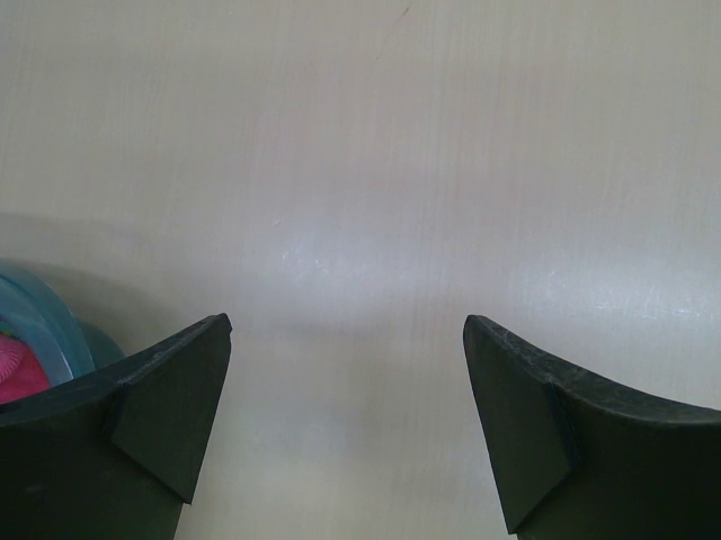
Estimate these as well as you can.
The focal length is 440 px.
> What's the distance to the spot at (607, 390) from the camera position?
~8.1 centimeters.
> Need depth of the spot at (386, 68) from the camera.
~26.0 centimeters.
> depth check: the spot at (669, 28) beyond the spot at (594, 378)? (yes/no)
Yes.
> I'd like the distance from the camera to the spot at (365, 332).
~24.9 centimeters.
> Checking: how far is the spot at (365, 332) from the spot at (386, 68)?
~15.6 centimeters.
